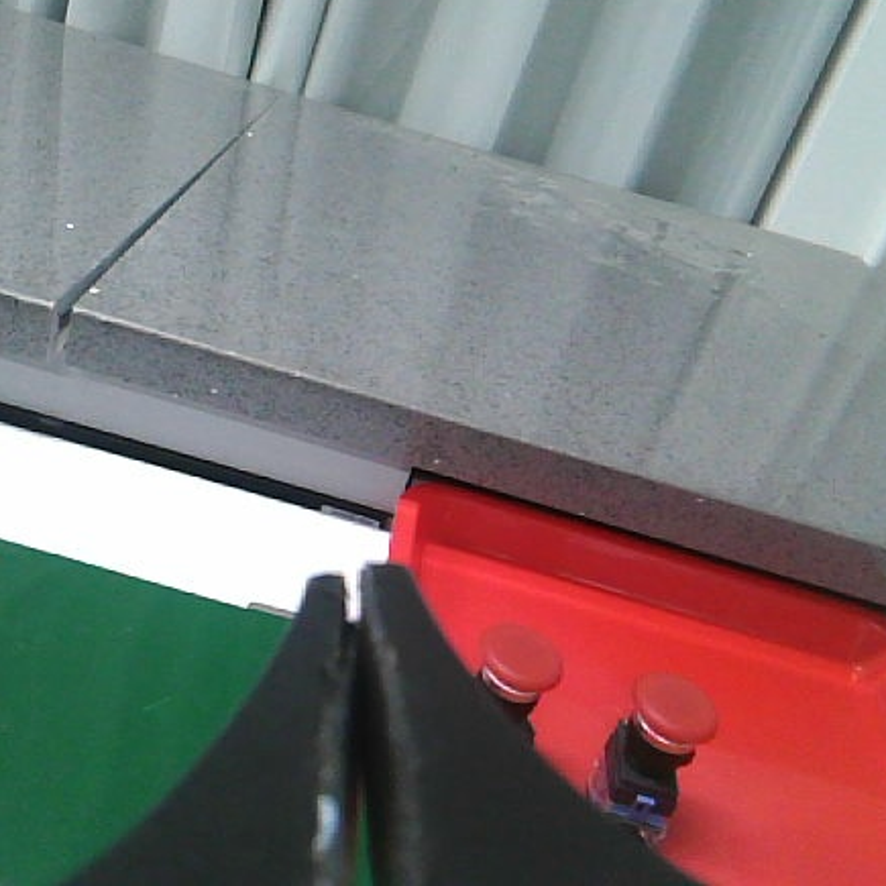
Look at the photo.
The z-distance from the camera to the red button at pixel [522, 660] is 44.9 cm.
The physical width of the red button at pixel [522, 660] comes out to 3.7 cm.
